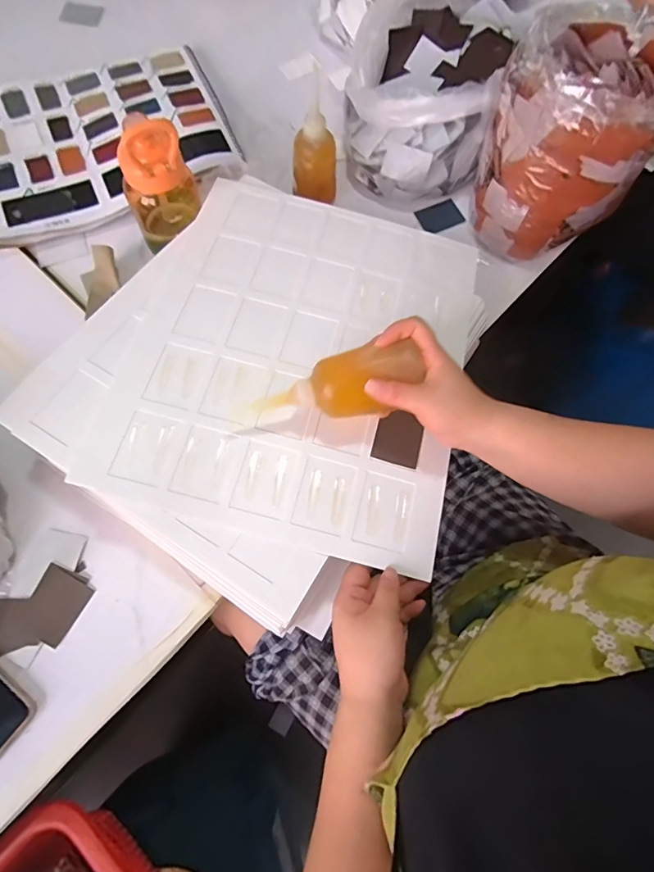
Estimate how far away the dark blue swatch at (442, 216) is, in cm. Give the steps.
Endpoints: (419, 225), (460, 210)
Actual size: about 6.6 cm
Apparent size = sqrt((460 - 419)^2 + (225 - 210)^2) = 44 px
Focal length: about 450 px
Distance = focal length * actual size / apparent size = 450 * 6.6 / 44 = 67.5 cm
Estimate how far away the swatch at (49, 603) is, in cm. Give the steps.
Endpoints: (3, 654), (92, 587)
Actual size: about 11.9 cm
Apparent size = sqrt((92 - 3)^2 + (654 - 587)^2) = 111 px
Distance = focal length * actual size / apparent size = 450 * 11.9 / 111 = 48.2 cm
